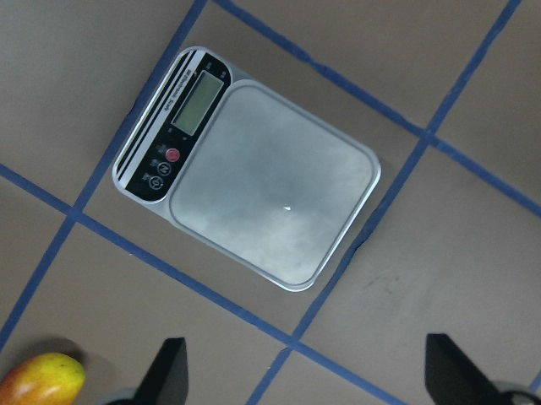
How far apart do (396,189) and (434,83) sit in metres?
0.10

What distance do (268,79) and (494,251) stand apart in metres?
0.27

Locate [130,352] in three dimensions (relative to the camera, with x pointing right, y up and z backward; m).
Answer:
(-0.136, -0.143, -0.371)

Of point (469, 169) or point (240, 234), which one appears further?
point (469, 169)

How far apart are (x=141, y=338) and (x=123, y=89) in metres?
0.23

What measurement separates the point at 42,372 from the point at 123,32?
0.30 m

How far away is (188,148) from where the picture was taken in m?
0.33

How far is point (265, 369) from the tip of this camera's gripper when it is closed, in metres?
0.24

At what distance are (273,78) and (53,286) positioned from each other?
0.28m

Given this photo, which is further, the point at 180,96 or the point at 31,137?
the point at 31,137

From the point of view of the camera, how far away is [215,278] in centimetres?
36.5

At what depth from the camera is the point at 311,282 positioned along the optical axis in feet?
1.15

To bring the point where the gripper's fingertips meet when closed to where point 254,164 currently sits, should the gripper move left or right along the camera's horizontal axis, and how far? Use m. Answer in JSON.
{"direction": "left", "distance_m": 0.029}

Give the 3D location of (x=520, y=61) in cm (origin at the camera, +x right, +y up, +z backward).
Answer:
(22.3, 12.8, -35.2)

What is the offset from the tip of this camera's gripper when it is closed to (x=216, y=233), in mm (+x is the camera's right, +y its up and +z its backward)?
(-61, 31, -178)

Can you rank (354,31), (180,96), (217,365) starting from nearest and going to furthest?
(180,96)
(354,31)
(217,365)

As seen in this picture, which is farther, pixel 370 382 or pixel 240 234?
pixel 370 382

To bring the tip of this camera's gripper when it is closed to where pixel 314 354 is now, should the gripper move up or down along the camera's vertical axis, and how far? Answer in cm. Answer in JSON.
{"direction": "down", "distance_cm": 9.0}

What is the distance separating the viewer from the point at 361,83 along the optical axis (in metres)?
0.35

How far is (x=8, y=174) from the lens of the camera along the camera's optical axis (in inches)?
13.79

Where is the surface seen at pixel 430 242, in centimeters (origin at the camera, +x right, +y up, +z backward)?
(14.8, -3.9, -36.9)

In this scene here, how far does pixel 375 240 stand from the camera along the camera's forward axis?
36.7 centimetres

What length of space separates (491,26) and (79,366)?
0.47 m

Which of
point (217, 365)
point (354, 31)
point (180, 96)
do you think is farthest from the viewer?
point (217, 365)

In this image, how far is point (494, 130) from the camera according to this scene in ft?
1.18

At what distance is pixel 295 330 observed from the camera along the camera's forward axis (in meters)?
0.37

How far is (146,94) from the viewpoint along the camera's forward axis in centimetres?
34.8
